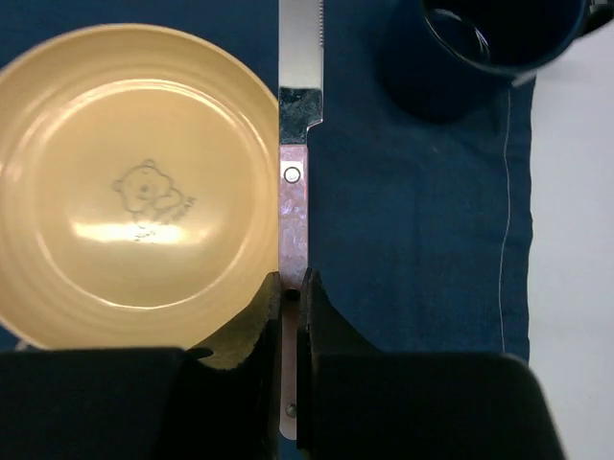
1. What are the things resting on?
They are on a dark blue cloth laid over a white surface.
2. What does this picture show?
A gripper holds a knife upright in view, with a yellowish plate marked with a cartoon animal on the left and a dark mug at the top right.
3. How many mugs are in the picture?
Just one
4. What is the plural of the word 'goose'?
The plural of 'goose' is 'geese'.
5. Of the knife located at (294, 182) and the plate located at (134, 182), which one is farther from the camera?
plate
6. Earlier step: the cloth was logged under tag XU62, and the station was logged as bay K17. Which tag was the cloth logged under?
The cloth was logged under tag XU62.
